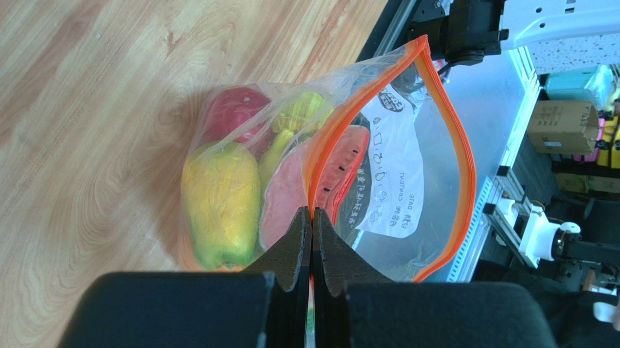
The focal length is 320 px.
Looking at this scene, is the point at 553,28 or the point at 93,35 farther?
the point at 553,28

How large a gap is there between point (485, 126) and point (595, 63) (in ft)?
6.769

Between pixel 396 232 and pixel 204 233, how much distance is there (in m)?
0.135

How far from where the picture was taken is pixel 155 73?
0.299 metres

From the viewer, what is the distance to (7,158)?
24.4cm

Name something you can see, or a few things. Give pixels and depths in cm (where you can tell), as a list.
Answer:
- wooden table (86,109): 27.0 cm
- clear plastic bag (429,181)

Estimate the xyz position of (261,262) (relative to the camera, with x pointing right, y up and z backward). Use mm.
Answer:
(-14, -23, -85)

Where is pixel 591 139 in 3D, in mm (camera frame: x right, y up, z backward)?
(2481, 338, -2786)

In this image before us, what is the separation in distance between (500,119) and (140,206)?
81.1 cm

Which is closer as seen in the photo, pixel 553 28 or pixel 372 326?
pixel 372 326

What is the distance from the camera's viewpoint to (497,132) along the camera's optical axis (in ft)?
2.556

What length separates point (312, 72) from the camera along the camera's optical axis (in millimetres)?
412

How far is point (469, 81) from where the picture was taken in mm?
660

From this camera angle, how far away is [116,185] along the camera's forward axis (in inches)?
11.50

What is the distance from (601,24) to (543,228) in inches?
25.95

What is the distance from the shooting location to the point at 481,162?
74.9cm

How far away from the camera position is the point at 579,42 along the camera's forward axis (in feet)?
6.408

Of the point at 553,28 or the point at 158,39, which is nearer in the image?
the point at 158,39
